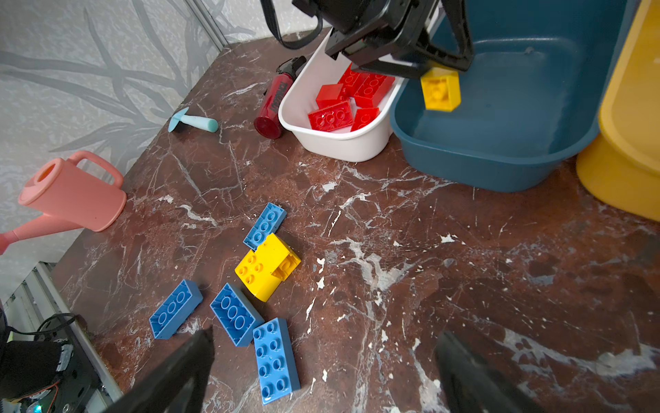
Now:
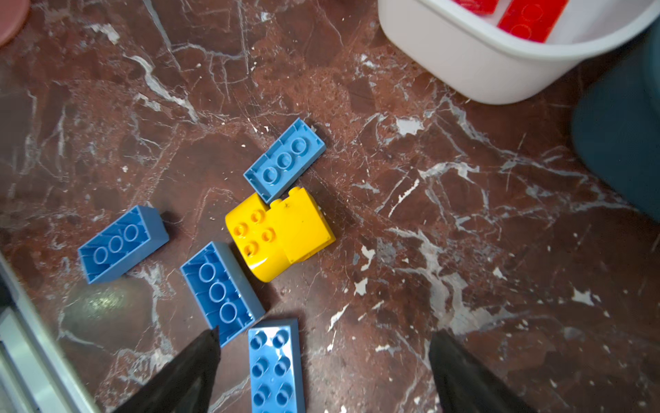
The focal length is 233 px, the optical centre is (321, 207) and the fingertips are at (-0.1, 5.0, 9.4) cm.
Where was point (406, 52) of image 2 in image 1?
[318, 153]
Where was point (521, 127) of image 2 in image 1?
[386, 165]
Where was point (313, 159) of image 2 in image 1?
[280, 220]
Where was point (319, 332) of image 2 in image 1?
[300, 323]
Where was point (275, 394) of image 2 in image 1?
[272, 364]
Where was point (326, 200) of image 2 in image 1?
[292, 240]
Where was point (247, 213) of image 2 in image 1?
[246, 260]
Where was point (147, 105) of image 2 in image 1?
[189, 227]
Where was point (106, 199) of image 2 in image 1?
[164, 289]
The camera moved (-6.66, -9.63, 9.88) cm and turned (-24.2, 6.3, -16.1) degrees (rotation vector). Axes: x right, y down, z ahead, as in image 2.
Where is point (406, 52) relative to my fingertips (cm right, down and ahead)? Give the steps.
Same point in image 1: (318, 153)
Lens distortion: small
With the camera's turn undone = (318, 153) rotated by (24.2, -6.3, 16.1) degrees = (323, 28)
Disparity in x = 323 − 406 = -83 px
Pixels from centre = 323 − 321 = 2 px
Depth = (focal length × move right − pixels from centre × move ahead) / disparity = (233 × (-6.66) − 2 × 9.88) / (-83) = (-1551.78 − 19.76) / (-83) = -1571.54 / (-83) = 18.9 cm
Right of the camera ≈ 6.9 cm
Down from the camera ≈ -11.8 cm
Offset = (right, down, depth) − fingertips = (6.9, -11.8, 18.9) − (-0.1, 5.0, 9.4) = (7.0, -16.8, 9.5) cm
Between the fingers? no
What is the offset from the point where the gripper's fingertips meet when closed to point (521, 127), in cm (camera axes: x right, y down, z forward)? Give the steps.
Same point in image 1: (386, 165)
Lens distortion: small
With the camera's turn undone = (386, 165) rotated by (24.2, -6.3, 16.1) degrees = (393, 73)
Disparity in x = 393 − 521 = -128 px
Pixels from centre = 393 − 321 = 72 px
Depth = (focal length × move right − pixels from centre × move ahead) / disparity = (233 × (-6.66) − 72 × 9.88) / (-128) = (-1551.78 − 711.36) / (-128) = -2263.14 / (-128) = 17.7 cm
Right of the camera ≈ 15.3 cm
Down from the camera ≈ -5.7 cm
Offset = (right, down, depth) − fingertips = (15.3, -5.7, 17.7) − (-0.1, 5.0, 9.4) = (15.4, -10.7, 8.3) cm
Between the fingers? no
